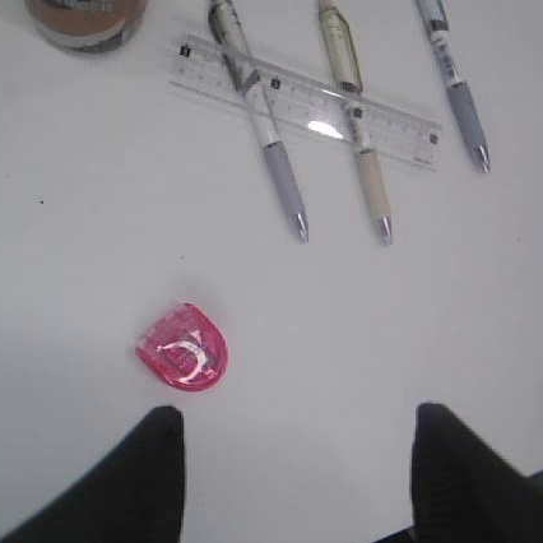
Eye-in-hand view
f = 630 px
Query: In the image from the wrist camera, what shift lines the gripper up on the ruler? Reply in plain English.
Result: To line the gripper up with the ruler, it should move 0.3 inches to the right and 1.6 inches up.
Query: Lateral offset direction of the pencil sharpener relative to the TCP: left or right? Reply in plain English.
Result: The pencil sharpener lies to the gripper's left.
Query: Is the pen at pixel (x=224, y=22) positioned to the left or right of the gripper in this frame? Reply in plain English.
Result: To center on the pen at pixel (x=224, y=22), the arm must translate left.
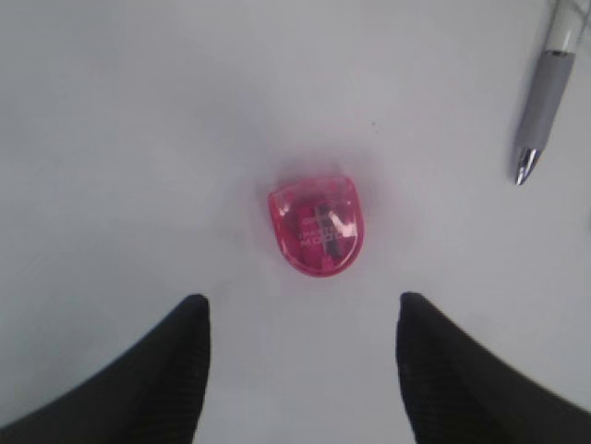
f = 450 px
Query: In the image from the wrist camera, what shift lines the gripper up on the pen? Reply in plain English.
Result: To line the gripper up with the pen, it should move 4.0 inches to the right and 2.4 inches up.
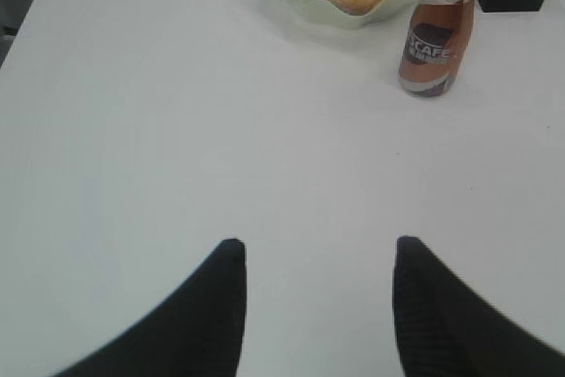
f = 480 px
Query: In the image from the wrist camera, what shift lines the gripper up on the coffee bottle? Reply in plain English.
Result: To line the gripper up with the coffee bottle, it should move 4.3 inches to the right and 0.9 inches up.
